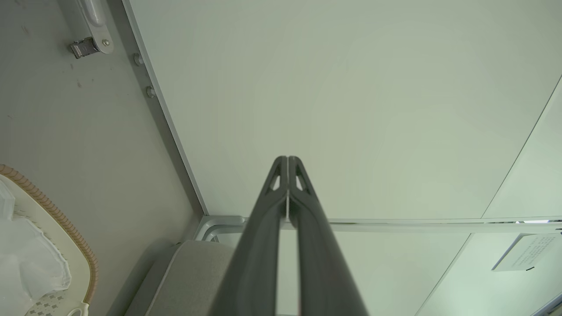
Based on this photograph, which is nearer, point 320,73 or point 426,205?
point 320,73

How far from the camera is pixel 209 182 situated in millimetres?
819

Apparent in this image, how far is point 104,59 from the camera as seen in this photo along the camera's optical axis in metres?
0.53

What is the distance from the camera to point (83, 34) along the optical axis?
0.47 metres

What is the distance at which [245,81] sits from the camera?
60.3cm

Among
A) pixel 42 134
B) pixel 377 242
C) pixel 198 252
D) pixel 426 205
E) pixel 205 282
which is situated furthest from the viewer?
pixel 377 242

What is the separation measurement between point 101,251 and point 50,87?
0.40 meters

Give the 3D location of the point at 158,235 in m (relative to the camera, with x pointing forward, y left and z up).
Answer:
(0.723, 0.419, -0.291)

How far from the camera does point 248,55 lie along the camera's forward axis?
0.56m

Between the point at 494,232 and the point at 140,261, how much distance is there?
49.22 inches

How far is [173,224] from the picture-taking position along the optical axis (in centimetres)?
80.5

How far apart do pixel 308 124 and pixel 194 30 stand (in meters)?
0.40

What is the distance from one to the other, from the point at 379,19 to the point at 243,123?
0.45 meters

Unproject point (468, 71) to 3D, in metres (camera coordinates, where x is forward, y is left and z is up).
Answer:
(0.514, -0.466, 0.197)

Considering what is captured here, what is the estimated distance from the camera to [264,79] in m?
0.59

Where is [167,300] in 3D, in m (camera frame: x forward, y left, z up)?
(0.552, 0.303, -0.401)

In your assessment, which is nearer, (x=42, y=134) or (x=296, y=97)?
(x=42, y=134)

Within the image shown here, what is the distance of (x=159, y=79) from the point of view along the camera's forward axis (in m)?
0.62

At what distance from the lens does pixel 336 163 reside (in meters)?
0.72

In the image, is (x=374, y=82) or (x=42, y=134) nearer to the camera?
(x=42, y=134)

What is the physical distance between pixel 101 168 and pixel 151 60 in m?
0.32

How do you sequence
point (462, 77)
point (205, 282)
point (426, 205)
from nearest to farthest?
1. point (462, 77)
2. point (205, 282)
3. point (426, 205)

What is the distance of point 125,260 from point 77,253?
29.3 centimetres
